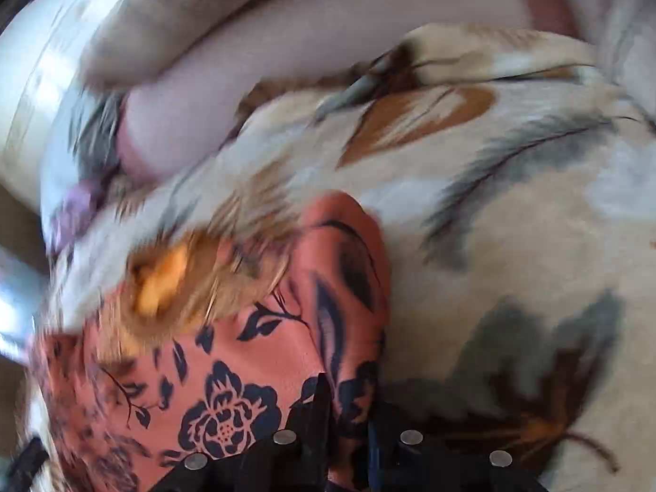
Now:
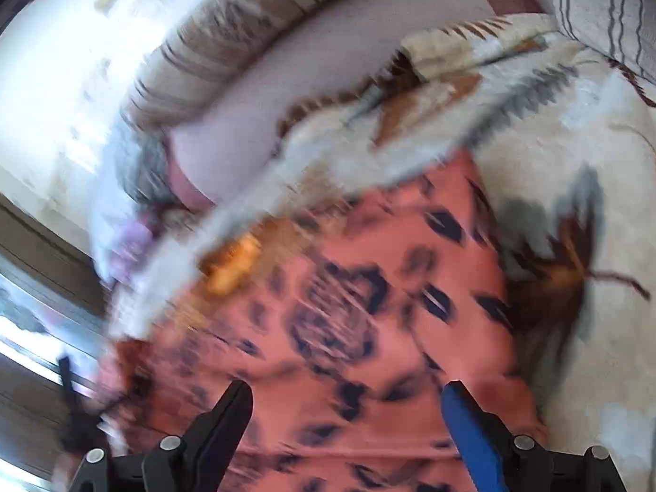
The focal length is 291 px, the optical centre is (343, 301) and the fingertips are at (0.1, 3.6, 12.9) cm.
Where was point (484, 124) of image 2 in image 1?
[492, 167]
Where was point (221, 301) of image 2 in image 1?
[141, 324]
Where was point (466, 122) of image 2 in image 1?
[469, 158]
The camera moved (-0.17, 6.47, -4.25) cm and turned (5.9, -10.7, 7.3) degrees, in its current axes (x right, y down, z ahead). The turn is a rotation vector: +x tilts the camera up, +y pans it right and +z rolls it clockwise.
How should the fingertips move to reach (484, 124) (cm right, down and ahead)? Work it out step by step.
In image 1: (492, 167)
Lens distortion: too large to triangulate
Depth by eye ~ 19.6 cm
Right of the camera ~ 12.3 cm
Down from the camera ~ -15.4 cm
Offset = (right, down, depth) - fingertips = (12.3, -15.4, 19.6) - (0.1, 3.6, 12.9) = (12.2, -19.0, 6.7) cm
If I closed now, would that point be between the fingertips? no
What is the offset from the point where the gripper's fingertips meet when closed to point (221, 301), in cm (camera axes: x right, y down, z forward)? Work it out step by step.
In image 1: (141, 324)
Lens distortion: too large to triangulate
Depth by eye ~ 29.7 cm
Right of the camera ~ -13.2 cm
Down from the camera ~ 0.0 cm
Offset = (right, down, depth) - fingertips = (-13.2, 0.0, 29.7) - (0.1, 3.6, 12.9) = (-13.3, -3.6, 16.8) cm
If I closed now, would that point be between the fingertips? no
